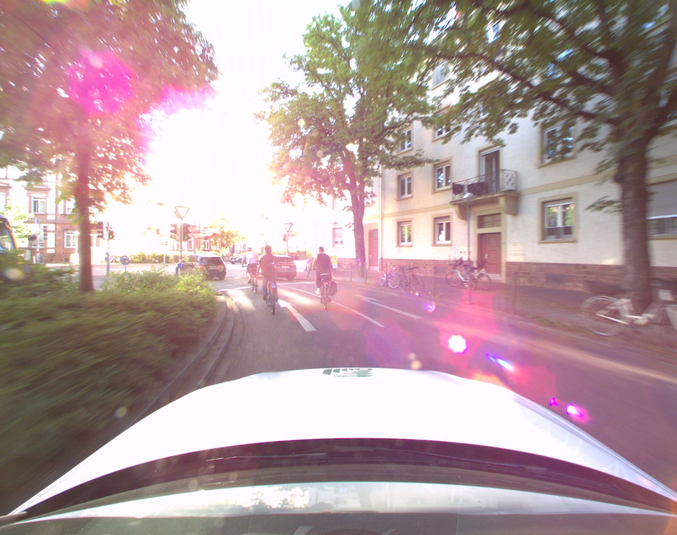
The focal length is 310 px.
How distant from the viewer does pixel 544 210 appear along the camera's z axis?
12.0 m

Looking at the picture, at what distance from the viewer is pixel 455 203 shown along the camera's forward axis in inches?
592

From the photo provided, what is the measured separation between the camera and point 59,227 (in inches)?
1356

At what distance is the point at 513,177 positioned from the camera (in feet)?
43.2

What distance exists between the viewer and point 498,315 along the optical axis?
7.38 m

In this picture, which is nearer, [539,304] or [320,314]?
[320,314]

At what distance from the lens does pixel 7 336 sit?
303cm

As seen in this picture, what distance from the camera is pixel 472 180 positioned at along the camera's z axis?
49.7 ft

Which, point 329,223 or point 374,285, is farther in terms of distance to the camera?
point 329,223

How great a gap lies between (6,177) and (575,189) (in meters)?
49.9

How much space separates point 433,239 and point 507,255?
4651 millimetres

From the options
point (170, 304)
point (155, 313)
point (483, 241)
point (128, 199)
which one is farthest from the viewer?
point (483, 241)

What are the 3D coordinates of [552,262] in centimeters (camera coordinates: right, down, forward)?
(827, -19, 1166)

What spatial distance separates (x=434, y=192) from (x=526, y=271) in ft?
22.3

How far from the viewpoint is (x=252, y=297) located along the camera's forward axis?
444 inches

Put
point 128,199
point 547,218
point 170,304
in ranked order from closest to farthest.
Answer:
point 170,304
point 128,199
point 547,218

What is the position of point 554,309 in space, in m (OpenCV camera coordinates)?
(5.41, 1.03, 7.65)

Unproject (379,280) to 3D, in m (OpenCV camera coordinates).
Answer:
(2.00, 0.61, 14.64)

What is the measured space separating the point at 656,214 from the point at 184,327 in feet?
41.0

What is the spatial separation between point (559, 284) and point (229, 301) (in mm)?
11961

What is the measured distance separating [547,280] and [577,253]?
152cm

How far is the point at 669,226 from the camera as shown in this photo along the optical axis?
8.50 metres

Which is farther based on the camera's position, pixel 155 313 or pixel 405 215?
pixel 405 215
